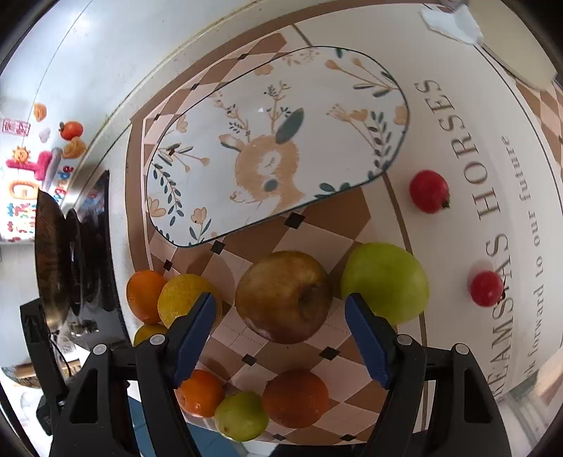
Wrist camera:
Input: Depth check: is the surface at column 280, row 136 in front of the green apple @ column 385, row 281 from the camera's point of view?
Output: nope
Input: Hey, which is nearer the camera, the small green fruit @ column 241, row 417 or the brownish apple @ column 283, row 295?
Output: The closer one is the brownish apple.
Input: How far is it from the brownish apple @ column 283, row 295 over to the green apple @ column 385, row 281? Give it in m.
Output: Straight line: 0.062 m.
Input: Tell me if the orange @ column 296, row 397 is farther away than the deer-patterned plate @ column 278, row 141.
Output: nope
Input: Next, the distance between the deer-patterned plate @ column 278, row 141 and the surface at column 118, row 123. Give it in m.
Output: It comes to 0.363 m.
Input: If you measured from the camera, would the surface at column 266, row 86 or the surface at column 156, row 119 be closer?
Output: Looks like the surface at column 266, row 86.
